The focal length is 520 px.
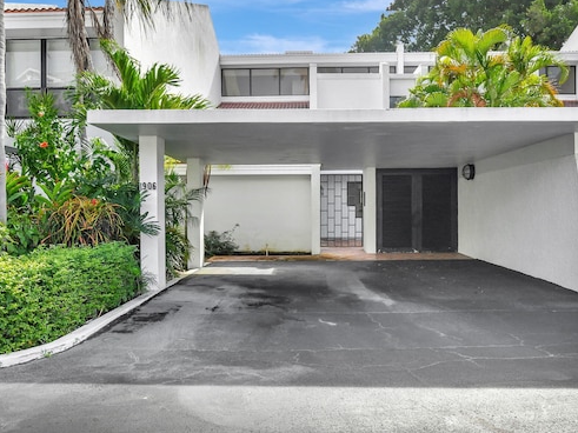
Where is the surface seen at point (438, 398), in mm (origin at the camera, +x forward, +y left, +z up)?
(4197, -1203, -1463)

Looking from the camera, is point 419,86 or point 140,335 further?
point 419,86

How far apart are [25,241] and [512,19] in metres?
32.2

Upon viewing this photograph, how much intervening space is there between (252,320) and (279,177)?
9972 millimetres

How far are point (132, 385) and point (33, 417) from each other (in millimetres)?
856

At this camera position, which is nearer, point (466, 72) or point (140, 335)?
point (140, 335)

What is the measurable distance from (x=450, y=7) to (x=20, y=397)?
36.9 meters

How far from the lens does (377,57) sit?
21.6 metres

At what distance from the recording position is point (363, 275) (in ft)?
36.4

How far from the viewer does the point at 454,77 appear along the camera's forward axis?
13.3 m

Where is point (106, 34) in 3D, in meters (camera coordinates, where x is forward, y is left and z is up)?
(9.82, 3.44, 3.43)

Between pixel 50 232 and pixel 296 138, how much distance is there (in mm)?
4336

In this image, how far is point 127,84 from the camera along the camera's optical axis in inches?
356

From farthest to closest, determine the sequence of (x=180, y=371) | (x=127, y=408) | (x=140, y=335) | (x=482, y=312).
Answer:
(x=482, y=312), (x=140, y=335), (x=180, y=371), (x=127, y=408)

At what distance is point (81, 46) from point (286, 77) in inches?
487

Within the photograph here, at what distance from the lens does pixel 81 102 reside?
32.4ft

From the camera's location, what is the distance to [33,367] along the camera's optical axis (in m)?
4.99

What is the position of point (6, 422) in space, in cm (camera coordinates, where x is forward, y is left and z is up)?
(376, 204, -149)

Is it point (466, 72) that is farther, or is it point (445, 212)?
point (445, 212)

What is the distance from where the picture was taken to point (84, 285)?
6384 millimetres

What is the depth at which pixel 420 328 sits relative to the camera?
21.3 ft

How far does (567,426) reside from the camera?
3.66 m

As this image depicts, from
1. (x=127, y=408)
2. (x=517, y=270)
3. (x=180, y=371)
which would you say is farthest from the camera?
(x=517, y=270)
